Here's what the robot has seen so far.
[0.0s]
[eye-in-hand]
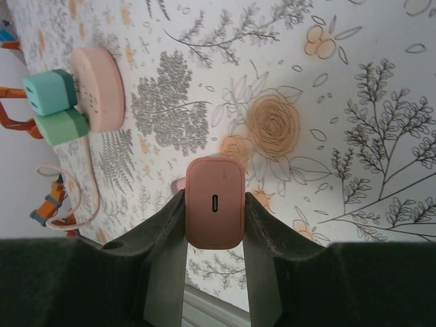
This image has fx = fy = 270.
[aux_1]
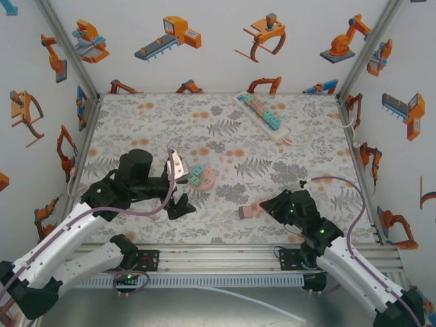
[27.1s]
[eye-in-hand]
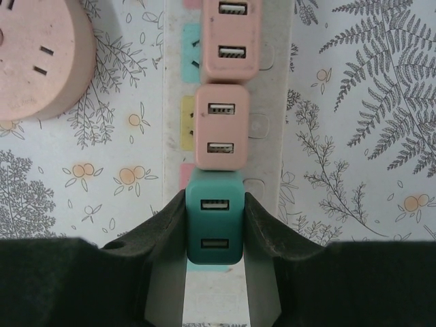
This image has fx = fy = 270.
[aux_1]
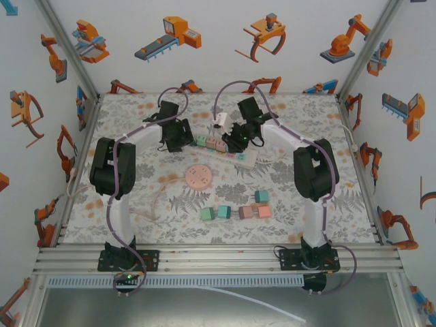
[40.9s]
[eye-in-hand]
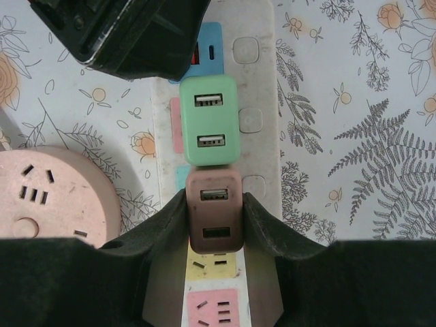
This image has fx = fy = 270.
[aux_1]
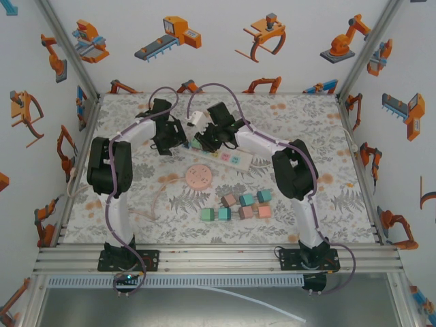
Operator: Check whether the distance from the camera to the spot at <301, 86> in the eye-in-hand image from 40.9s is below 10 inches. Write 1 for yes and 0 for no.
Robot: 1
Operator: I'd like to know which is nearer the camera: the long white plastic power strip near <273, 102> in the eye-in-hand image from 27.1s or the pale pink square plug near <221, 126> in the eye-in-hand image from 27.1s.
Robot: the pale pink square plug
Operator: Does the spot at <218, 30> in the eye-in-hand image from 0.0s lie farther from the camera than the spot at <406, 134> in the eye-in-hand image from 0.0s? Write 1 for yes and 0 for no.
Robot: 1
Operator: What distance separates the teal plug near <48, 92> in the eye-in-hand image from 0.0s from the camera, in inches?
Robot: 11.5 inches
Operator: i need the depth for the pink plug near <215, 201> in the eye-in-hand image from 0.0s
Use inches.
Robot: 4.8 inches
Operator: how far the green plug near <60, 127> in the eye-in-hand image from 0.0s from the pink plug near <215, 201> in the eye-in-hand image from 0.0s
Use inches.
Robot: 10.3 inches
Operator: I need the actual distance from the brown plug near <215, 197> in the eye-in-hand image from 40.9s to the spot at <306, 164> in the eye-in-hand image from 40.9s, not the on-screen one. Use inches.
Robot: 4.1 inches
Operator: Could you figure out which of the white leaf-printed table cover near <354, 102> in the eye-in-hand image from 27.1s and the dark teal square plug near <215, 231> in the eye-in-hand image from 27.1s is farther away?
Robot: the white leaf-printed table cover
